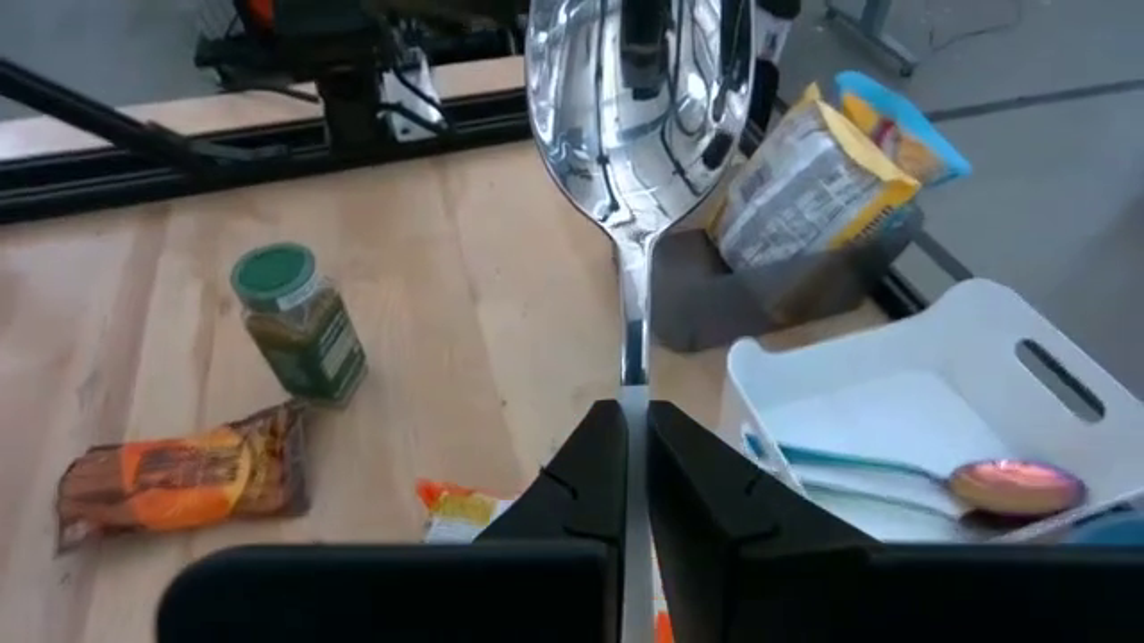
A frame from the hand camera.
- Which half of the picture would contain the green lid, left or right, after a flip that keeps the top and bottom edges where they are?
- Right.
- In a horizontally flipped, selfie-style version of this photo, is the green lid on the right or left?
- Right.
